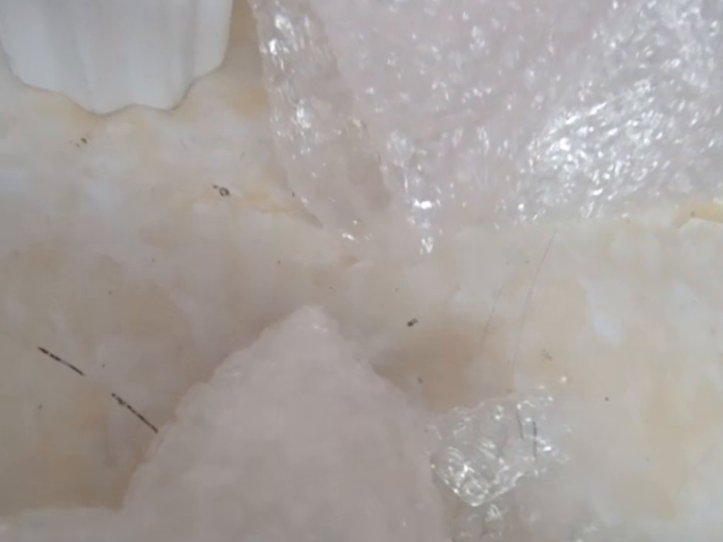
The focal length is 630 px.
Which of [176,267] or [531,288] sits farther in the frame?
[531,288]

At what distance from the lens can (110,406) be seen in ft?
0.590

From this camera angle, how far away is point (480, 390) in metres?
0.215

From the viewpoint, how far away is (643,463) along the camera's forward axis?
0.222 meters

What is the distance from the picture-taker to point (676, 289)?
25.8cm

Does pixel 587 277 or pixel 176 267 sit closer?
pixel 176 267

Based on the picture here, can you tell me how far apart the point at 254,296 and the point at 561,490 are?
11.9 centimetres

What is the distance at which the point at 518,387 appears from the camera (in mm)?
219

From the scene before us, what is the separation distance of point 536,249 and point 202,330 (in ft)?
0.420

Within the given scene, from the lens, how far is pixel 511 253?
0.790 ft

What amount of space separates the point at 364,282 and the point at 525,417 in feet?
0.232

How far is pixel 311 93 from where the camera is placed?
0.201 metres

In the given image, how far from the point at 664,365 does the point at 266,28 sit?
0.182m

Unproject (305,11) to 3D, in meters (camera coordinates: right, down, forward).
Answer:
(-0.016, -0.069, 0.193)

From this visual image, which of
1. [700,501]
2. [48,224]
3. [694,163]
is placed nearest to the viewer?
[48,224]

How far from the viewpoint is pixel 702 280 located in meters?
0.264

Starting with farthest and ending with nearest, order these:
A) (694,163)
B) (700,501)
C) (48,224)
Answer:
1. (694,163)
2. (700,501)
3. (48,224)

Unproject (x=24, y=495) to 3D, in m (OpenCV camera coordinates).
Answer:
(-0.090, 0.057, 0.165)

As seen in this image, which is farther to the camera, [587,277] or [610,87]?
[587,277]

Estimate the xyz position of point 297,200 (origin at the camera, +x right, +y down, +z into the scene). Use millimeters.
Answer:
(-22, -21, 223)

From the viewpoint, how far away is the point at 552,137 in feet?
0.715

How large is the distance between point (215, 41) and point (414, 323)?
0.110 meters

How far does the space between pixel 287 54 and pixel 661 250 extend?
166 millimetres
